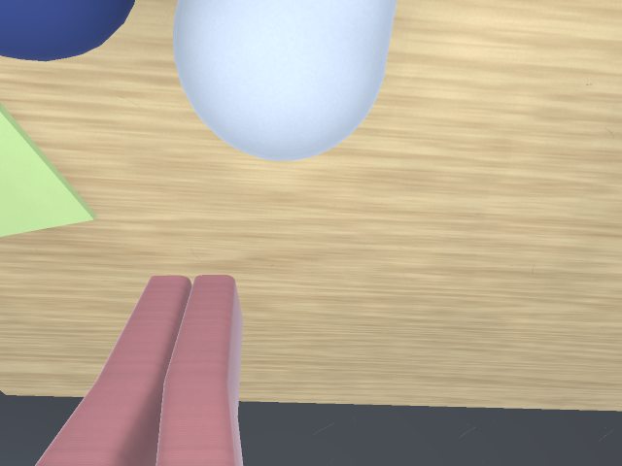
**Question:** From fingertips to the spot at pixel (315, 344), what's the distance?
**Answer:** approx 0.201 metres

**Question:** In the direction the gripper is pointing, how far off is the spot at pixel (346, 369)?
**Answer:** 0.104 metres forward.

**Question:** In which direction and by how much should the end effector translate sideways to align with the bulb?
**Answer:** Roughly 0.022 metres to the right for the bulb.

